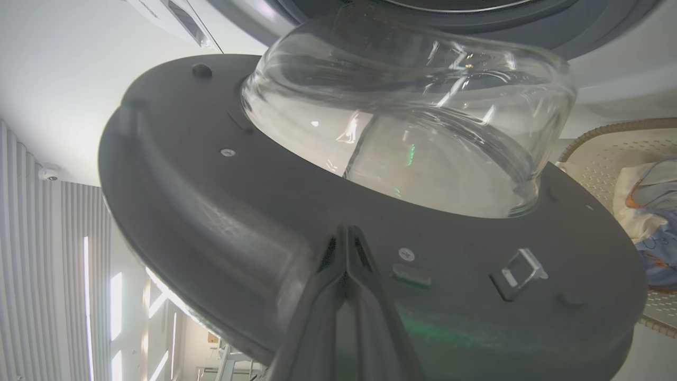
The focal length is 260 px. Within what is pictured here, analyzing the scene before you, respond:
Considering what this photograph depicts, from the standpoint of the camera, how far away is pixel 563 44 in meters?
0.261
